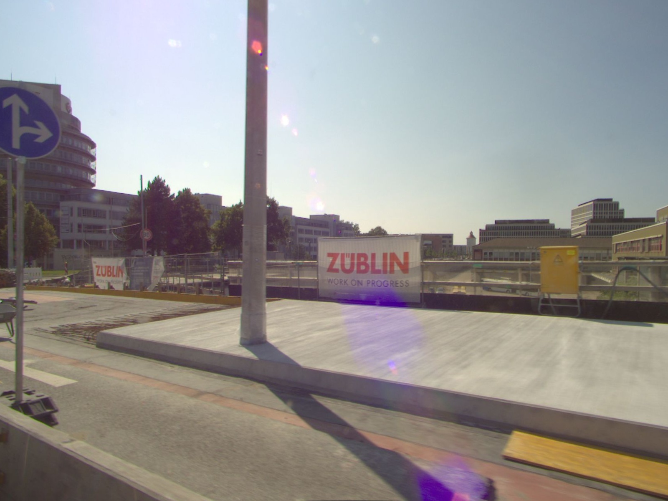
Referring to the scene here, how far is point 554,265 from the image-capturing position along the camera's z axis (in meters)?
8.53

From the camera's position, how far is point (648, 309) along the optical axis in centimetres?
791

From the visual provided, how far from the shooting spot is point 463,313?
29.1 feet

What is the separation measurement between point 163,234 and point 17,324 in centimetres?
6764

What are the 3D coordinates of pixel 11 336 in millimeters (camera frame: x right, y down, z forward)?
(-6847, 1772, 8964)

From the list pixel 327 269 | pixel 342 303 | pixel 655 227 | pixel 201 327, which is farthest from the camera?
pixel 655 227

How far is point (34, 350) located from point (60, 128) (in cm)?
536

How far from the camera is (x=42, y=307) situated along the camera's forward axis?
13787 millimetres

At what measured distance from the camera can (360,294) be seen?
1165 cm

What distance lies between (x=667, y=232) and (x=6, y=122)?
9048 cm

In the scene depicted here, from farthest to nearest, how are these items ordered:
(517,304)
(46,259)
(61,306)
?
1. (46,259)
2. (61,306)
3. (517,304)

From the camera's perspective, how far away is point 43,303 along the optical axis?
1486 cm

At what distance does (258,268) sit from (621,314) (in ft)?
24.0

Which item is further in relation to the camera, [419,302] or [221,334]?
[419,302]

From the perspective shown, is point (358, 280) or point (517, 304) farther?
point (358, 280)

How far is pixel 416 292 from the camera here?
10.7 m

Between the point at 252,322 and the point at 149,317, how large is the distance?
5384mm

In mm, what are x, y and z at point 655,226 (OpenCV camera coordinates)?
(62084, -4513, 76820)

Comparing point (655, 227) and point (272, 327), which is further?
point (655, 227)

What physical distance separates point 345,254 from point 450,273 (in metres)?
3.14

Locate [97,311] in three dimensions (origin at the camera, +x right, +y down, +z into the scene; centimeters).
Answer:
(-708, 177, 1257)

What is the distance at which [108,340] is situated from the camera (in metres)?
7.76

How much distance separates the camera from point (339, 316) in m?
8.98
